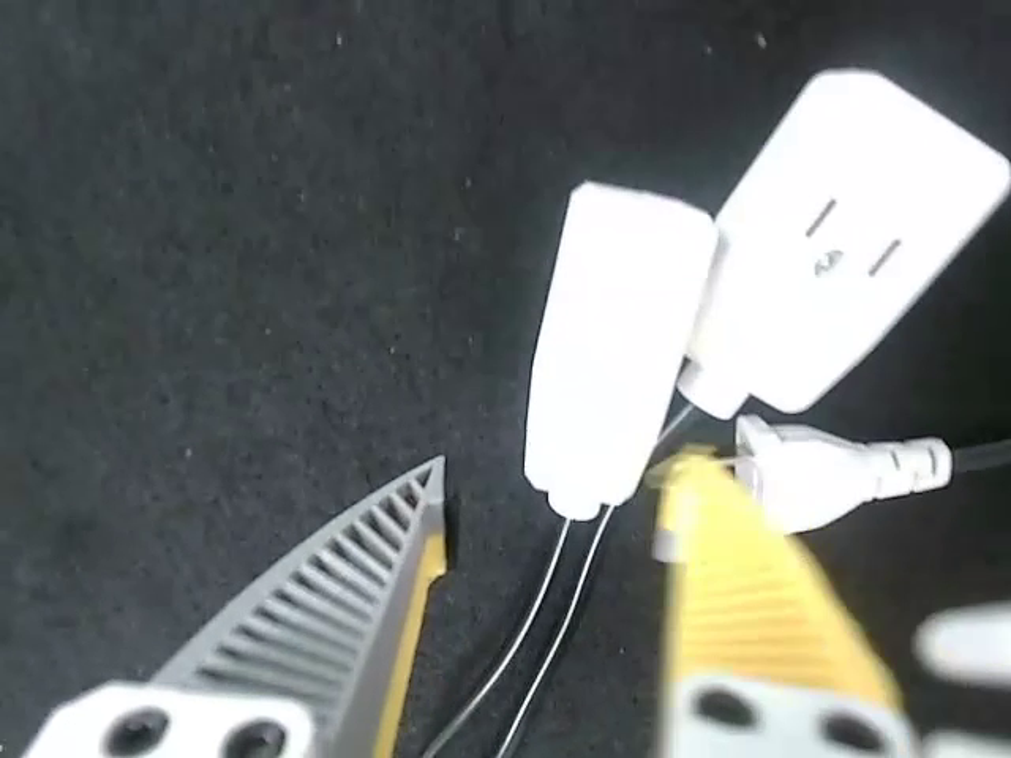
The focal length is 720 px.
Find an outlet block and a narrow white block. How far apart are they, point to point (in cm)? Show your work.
Outlet block: pixel (838, 239), depth ~ 11.1 cm
Narrow white block: pixel (616, 348), depth ~ 11.0 cm
Gap in the image plane ~ 3.8 cm
Depth gap = 11.1 - 11.0 = 0.1 cm
Total distance = sqrt(gap in the image plane**2 + depth gap**2) = sqrt(3.8**2 + 0.1**2) = 3.8 cm
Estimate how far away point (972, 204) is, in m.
0.110
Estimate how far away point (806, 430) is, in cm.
13.7
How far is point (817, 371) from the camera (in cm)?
11.9
